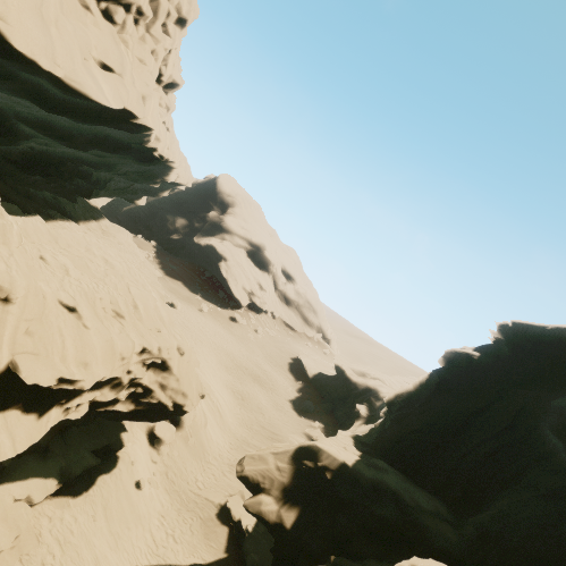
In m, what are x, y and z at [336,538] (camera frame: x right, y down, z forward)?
(1.95, 9.71, 14.72)

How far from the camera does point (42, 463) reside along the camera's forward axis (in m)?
14.2

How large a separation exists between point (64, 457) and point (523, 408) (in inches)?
784

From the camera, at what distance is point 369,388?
39888 millimetres

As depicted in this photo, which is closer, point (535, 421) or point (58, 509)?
point (58, 509)

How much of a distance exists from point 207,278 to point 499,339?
45.2 meters

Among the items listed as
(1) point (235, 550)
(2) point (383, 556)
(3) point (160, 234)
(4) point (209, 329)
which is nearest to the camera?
(2) point (383, 556)

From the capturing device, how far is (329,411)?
4157 cm

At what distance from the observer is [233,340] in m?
47.4

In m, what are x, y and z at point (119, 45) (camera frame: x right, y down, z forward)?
(-5.82, -8.42, 11.98)

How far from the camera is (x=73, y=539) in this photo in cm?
1351

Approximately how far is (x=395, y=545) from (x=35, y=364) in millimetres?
14132

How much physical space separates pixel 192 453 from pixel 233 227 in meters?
49.3

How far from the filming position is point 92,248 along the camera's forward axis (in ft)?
60.6

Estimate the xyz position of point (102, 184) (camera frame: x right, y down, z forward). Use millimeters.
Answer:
(-12534, -6845, 23860)

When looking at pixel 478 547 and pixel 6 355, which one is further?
pixel 478 547

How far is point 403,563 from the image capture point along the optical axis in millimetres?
9378

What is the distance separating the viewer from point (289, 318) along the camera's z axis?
223 feet

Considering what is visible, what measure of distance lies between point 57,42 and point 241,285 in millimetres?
50688

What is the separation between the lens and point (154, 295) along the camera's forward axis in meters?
19.2

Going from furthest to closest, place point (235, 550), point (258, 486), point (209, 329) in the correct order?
1. point (209, 329)
2. point (235, 550)
3. point (258, 486)

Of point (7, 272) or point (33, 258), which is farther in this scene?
point (33, 258)

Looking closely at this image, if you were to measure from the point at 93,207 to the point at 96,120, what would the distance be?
2747 centimetres
